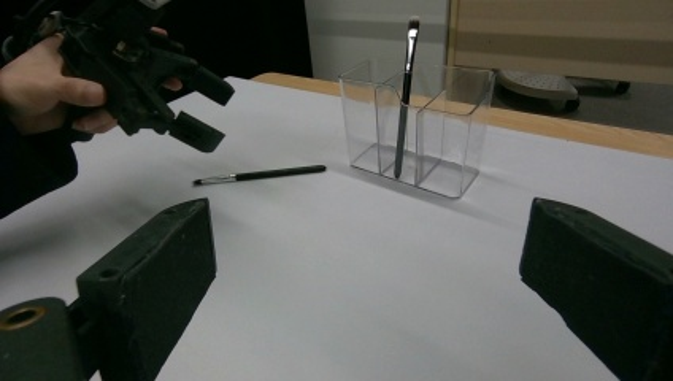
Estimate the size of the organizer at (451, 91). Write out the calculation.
True size ~ 13.0 cm
Edge pixels: (345, 121), (482, 135)
Apparent size = sqrt((482 - 345)**2 + (135 - 121)**2) = 138 px
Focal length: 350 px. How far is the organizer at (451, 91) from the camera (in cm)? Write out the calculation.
Depth = focal length * true size / apparent size = 350 * 13.0 / 138 = 33.0 cm
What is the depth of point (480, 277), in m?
0.25
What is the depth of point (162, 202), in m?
0.37
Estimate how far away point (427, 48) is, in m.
1.47
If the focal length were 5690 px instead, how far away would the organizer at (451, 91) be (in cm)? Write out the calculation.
Depth = focal length * true size / apparent size = 5690 * 13.0 / 138 = 536.0 cm
